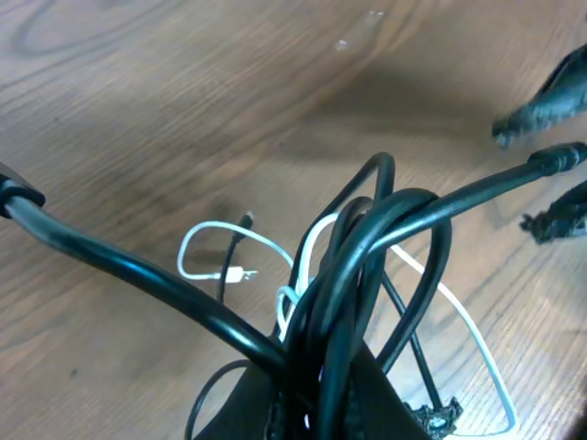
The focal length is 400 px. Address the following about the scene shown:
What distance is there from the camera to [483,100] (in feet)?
1.457

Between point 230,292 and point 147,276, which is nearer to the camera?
point 147,276

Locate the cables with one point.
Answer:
[352, 245]

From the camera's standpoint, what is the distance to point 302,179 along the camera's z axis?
0.391 m

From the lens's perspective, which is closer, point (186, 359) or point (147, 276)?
point (147, 276)

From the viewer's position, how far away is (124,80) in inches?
16.01

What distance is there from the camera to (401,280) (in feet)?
1.201

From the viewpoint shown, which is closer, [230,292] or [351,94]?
[230,292]

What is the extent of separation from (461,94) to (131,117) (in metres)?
0.356

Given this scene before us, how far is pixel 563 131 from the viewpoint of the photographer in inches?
17.42

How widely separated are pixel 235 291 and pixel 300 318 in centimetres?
27.7

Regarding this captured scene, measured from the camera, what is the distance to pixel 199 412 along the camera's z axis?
318mm

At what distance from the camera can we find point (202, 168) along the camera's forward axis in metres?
0.384

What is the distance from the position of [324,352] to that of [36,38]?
475 mm

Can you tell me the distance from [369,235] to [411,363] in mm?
298

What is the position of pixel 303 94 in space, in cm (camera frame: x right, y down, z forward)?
(1.2, -13.3, 42.2)

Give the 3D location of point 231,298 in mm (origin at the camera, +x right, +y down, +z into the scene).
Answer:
(-53, 68, 348)

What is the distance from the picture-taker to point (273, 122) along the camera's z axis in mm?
407
